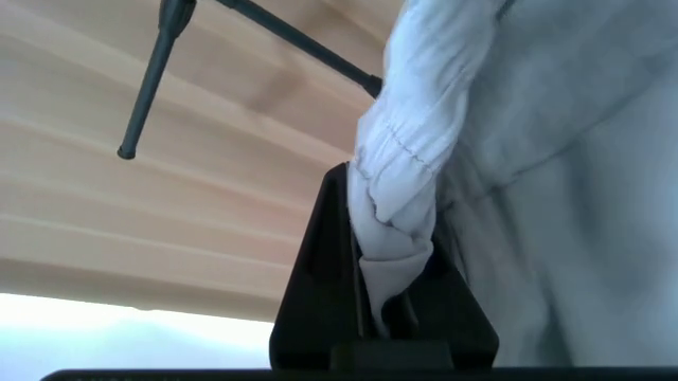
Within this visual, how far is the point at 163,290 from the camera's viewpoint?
1301mm

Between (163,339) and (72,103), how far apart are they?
897mm

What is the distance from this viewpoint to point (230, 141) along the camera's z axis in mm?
881

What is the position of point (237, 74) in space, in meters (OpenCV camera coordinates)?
(-0.208, -0.250, 0.753)

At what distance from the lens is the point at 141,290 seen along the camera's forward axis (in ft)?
4.14

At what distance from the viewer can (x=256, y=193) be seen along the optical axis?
3.329ft

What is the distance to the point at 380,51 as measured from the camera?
2.588 feet

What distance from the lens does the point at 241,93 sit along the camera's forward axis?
77.8 centimetres

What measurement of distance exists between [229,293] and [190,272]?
0.23 meters

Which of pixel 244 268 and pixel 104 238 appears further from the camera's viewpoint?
pixel 244 268

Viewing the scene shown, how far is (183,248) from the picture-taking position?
1.15m

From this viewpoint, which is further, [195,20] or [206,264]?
[206,264]

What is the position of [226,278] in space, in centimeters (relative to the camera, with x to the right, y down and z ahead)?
(-41.8, 34.6, 134.6)

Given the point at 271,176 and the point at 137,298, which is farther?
the point at 137,298

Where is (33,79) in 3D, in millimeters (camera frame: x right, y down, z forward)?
(-594, -217, 683)

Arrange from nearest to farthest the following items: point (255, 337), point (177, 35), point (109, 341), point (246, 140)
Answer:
point (177, 35)
point (246, 140)
point (109, 341)
point (255, 337)

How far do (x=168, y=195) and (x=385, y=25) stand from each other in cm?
70.8

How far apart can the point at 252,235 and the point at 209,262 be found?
0.718 feet

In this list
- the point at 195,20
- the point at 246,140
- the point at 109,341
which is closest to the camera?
the point at 195,20

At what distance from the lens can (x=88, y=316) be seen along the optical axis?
1.12 metres

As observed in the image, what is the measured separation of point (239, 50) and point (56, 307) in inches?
39.54

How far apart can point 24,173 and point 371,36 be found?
2.872 feet

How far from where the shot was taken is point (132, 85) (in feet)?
2.38
